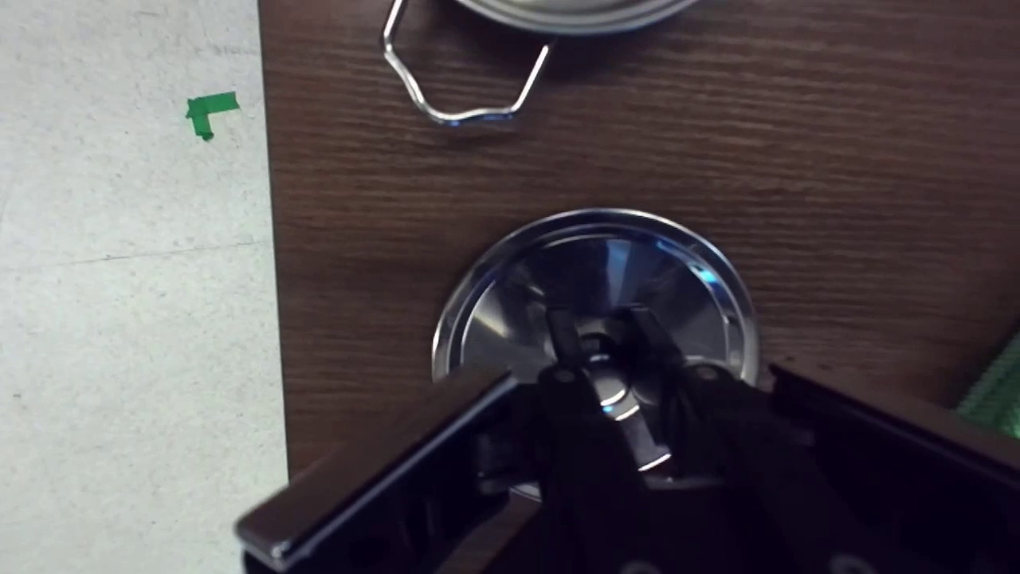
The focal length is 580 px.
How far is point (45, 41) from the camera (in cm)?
83.8
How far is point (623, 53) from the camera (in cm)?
15.0
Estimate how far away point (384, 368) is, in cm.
17.9
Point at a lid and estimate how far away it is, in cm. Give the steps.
Position in the image: (593, 261)
Edge pixels: (453, 294), (748, 297)
Size in the image = sqrt((748 - 453)^2 + (297 - 294)^2) = 295 px
Physical size ≈ 8.4 cm
Distance from the camera = focal length * physical size / size in the image = 580 * 8.4 / 295 = 16.5 cm
